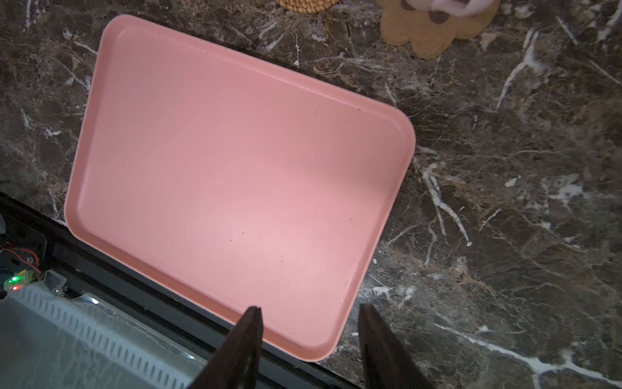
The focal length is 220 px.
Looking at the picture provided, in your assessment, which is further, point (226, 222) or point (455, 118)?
point (226, 222)

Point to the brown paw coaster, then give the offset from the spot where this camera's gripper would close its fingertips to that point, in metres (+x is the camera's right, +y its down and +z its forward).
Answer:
[431, 36], offset (0.116, -0.191, 0.114)

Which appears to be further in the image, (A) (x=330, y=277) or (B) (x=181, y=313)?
(B) (x=181, y=313)

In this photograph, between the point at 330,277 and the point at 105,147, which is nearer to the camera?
the point at 330,277

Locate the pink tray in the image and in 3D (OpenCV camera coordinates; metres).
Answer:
(236,169), at (-0.087, -0.026, 0.253)

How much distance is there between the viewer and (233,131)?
0.823 ft

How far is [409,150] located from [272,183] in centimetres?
14.6

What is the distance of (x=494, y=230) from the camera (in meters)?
0.214

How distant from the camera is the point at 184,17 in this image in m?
0.257

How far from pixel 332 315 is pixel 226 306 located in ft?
0.420

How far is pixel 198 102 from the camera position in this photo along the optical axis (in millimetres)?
256

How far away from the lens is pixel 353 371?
0.807ft

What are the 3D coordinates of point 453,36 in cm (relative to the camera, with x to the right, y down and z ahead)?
(13.5, -13.9, 20.6)

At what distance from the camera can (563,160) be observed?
201mm

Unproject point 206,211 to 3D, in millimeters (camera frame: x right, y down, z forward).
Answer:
(-126, 21, 262)

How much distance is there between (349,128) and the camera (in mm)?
229

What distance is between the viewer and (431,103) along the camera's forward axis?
0.218 m

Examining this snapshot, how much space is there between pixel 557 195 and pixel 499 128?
78 mm

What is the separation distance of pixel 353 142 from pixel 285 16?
15.0 cm
